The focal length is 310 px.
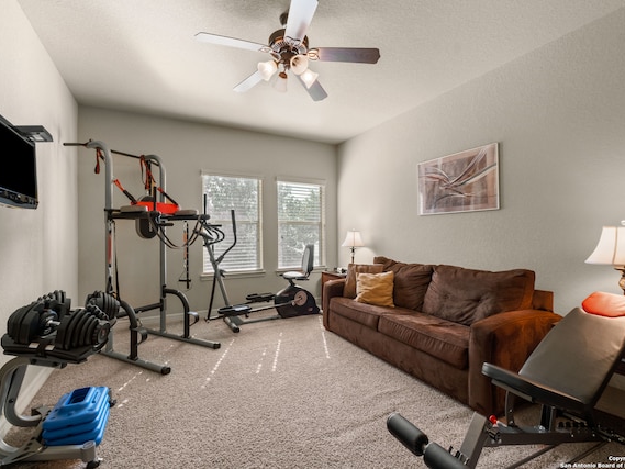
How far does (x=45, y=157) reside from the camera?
252cm

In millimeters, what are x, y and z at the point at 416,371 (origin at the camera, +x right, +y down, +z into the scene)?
(830, 1098, 2491)

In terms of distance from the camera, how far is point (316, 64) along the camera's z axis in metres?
3.02

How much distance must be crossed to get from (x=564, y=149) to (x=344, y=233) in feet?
10.8

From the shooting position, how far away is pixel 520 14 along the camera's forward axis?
235cm

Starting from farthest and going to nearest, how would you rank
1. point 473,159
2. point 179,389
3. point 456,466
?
1. point 473,159
2. point 179,389
3. point 456,466

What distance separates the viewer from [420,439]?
122cm

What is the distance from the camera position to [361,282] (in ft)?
11.5

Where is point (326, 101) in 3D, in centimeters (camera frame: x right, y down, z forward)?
(17, -165, 382)

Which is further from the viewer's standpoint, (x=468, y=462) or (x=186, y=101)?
(x=186, y=101)

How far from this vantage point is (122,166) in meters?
3.98

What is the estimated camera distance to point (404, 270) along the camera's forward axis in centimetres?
348

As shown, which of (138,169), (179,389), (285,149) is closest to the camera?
(179,389)

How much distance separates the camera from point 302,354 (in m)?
3.03

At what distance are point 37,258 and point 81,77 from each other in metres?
1.98

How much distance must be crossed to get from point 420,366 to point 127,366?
8.23ft

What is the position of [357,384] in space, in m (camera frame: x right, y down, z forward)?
(0.35, 1.18, 2.42)

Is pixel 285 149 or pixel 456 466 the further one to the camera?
pixel 285 149

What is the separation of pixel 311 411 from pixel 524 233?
2473 mm

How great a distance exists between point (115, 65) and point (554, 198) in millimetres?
4185

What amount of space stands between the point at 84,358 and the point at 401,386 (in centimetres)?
212

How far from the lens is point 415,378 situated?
8.38 feet

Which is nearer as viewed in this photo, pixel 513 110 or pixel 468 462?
pixel 468 462
